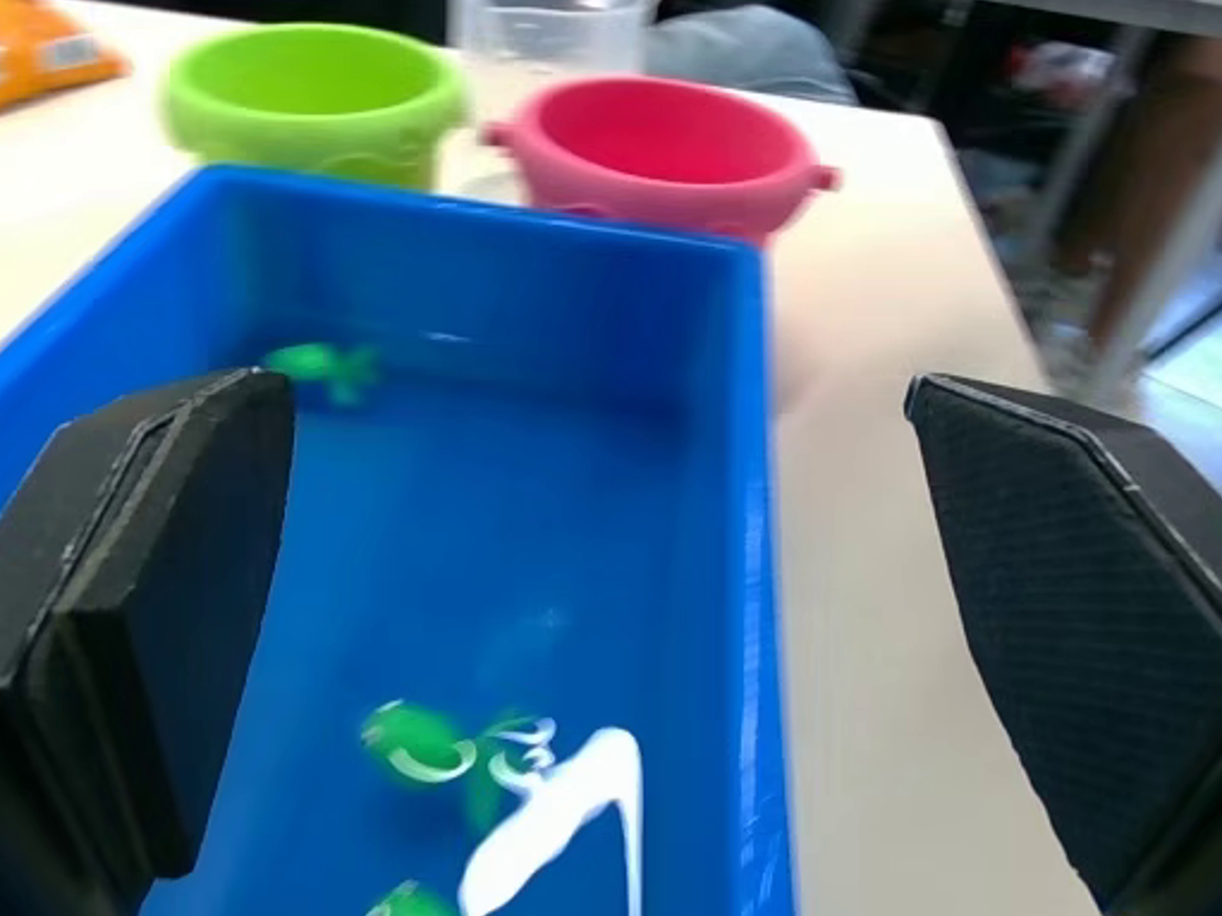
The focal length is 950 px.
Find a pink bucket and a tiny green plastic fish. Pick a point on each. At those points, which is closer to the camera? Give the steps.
Pink bucket: pixel (713, 147), depth ≈ 40.4 cm
Tiny green plastic fish: pixel (343, 369), depth ≈ 33.5 cm
Compare the depths: 33.5 < 40.4
Closer to the camera: tiny green plastic fish
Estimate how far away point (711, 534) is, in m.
0.224
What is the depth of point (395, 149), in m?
0.342
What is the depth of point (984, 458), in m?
0.086
